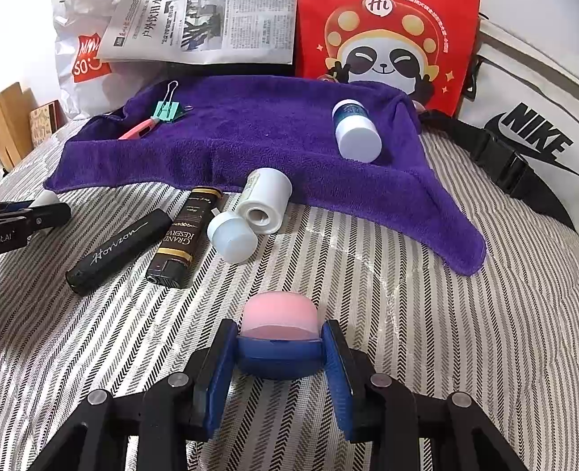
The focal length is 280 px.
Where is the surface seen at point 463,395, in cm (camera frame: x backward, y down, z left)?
(-6.0, 4.6, -5.3)

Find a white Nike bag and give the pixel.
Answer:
[542, 142]

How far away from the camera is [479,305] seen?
0.135 m

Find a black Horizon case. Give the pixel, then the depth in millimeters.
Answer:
[118, 252], 142 millimeters

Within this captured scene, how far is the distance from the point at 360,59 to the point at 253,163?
23.8 cm

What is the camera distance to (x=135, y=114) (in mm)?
274

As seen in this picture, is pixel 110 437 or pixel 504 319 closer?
pixel 110 437

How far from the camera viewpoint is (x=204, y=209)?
16.9 cm

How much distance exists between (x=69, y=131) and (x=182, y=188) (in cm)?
36.0

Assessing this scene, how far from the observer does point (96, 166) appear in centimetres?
20.1

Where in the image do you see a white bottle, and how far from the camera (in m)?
[267,201], 0.152 m

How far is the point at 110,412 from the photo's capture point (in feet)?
0.170

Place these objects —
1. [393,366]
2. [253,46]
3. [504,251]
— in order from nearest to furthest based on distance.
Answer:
[393,366] → [504,251] → [253,46]

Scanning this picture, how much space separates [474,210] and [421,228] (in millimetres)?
89

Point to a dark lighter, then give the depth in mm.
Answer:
(180, 241), 150 mm

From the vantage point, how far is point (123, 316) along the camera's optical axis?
124mm

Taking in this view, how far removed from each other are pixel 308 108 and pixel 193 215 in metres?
0.223

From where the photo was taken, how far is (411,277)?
5.79 inches

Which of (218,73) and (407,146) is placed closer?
(407,146)

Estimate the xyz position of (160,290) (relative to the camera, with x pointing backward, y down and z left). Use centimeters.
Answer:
(-13.7, 2.9, 7.1)

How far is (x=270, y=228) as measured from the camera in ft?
0.544
